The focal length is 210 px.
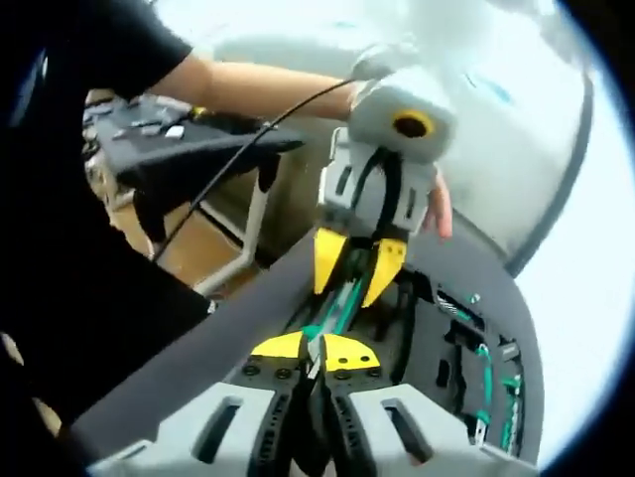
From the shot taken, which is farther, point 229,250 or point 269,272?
point 229,250

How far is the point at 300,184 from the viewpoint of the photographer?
92.7 cm

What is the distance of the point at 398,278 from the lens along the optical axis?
227 millimetres

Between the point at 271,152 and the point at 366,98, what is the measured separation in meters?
0.602

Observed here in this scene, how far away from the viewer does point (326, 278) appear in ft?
0.488

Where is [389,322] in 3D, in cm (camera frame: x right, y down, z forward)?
(6.7, 7.6, 17.1)

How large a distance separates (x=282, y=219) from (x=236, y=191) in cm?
32.9

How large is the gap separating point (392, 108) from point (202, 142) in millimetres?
475

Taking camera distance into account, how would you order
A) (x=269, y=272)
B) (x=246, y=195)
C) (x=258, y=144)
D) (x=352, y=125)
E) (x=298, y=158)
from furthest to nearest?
1. (x=246, y=195)
2. (x=298, y=158)
3. (x=258, y=144)
4. (x=269, y=272)
5. (x=352, y=125)

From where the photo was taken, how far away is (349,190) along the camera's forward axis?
0.151 metres

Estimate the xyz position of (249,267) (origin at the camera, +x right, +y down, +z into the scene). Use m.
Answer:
(-0.373, 0.169, 1.147)

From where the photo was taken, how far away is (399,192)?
0.498ft

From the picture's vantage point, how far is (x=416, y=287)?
23.5 centimetres

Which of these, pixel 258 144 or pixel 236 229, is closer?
pixel 258 144

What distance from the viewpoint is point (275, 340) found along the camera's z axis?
9.4 cm

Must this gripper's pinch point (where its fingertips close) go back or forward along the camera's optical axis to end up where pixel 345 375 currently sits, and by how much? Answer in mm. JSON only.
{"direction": "back", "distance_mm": 63}

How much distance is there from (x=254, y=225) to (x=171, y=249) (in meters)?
0.586

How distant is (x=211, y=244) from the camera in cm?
117.6

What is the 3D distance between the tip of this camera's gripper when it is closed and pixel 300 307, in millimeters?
32

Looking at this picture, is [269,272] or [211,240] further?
[211,240]

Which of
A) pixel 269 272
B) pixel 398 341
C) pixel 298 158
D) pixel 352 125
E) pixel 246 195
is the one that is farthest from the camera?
pixel 246 195

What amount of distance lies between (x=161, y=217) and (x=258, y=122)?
1.450 ft

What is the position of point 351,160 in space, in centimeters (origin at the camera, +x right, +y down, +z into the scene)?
(2.8, -5.9, 15.1)

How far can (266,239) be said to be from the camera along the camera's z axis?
117.5 centimetres

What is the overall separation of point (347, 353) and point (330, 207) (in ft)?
0.333

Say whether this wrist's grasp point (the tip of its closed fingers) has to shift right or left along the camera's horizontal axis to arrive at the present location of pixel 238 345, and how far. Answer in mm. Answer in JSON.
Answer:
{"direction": "left", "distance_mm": 72}

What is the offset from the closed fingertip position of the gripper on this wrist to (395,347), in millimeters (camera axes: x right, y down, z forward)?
(57, 37, 24)
